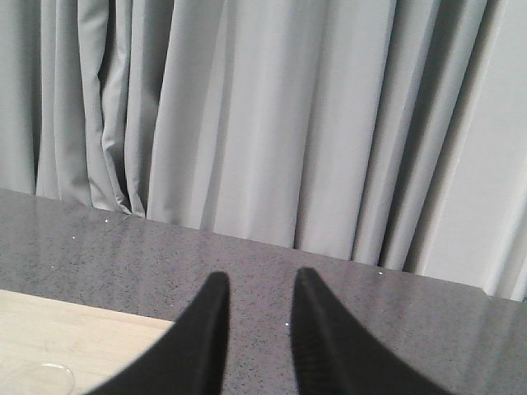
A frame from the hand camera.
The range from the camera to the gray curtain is 711 mm.
